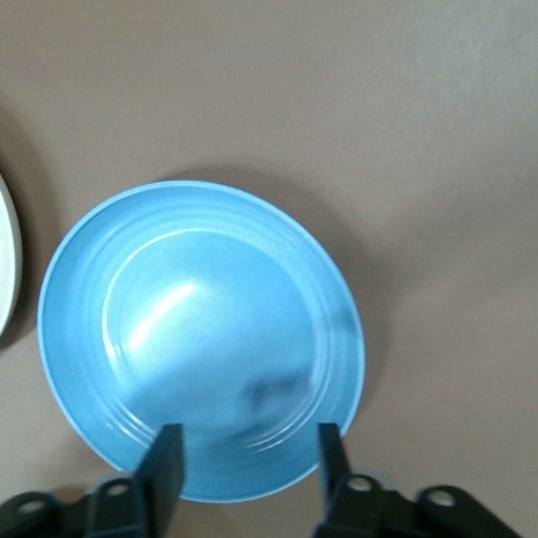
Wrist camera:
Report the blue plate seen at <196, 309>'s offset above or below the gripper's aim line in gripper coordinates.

Up: 2.8 cm.

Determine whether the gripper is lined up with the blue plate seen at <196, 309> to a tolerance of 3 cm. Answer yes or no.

No.

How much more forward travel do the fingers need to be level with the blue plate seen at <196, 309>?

Around 11.7 cm.

